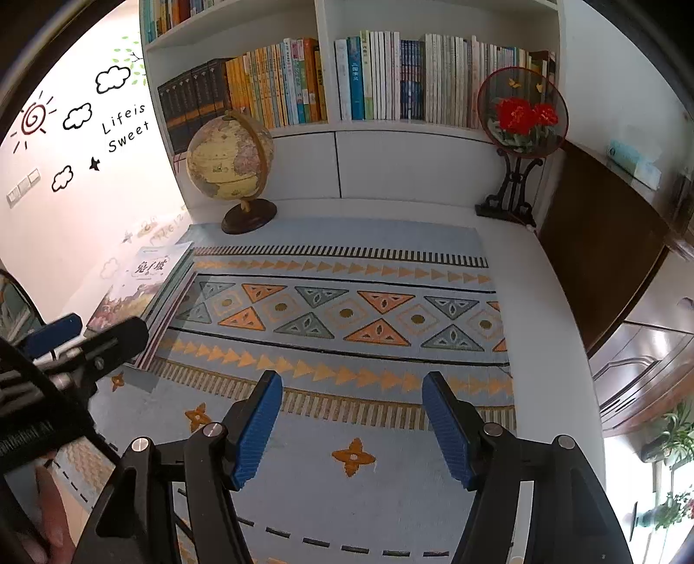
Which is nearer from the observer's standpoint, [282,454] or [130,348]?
[130,348]

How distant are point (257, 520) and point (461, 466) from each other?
252 millimetres

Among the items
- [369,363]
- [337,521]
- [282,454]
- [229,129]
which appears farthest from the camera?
[229,129]

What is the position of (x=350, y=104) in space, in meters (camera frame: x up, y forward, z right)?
(0.447, 0.466, 0.000)

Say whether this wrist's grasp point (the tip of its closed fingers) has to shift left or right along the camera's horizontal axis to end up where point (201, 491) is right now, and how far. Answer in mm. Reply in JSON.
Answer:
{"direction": "left", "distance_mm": 39}

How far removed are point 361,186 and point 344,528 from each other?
63.1cm

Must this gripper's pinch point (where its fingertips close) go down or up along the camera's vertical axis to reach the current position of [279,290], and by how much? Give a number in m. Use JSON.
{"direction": "up", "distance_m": 0.064}

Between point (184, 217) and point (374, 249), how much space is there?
59.0 centimetres

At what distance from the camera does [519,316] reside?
0.348 meters

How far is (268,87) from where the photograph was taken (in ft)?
1.453

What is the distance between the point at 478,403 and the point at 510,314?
15.7 cm

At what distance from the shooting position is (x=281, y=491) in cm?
22.3

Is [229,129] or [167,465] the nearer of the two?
[167,465]

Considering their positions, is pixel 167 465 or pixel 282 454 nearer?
pixel 167 465

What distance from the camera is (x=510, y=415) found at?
0.839 feet

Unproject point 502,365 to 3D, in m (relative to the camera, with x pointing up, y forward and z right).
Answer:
(-0.075, 0.300, 0.195)

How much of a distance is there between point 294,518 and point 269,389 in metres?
0.207

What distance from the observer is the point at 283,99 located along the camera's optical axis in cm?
46.9

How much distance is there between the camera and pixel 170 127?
0.489 m

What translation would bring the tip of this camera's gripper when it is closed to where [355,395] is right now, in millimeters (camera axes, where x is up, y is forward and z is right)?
(-63, 166, 5)

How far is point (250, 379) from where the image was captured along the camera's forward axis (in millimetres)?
313

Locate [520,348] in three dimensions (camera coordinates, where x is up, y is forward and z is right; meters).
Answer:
(-0.056, 0.313, 0.234)

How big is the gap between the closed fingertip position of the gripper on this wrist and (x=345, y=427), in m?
0.169

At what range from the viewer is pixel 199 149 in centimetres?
37.0

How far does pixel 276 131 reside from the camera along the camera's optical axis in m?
0.500

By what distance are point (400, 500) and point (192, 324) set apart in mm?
384

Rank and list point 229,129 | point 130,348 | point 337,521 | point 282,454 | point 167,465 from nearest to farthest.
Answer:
1. point 167,465
2. point 130,348
3. point 337,521
4. point 282,454
5. point 229,129
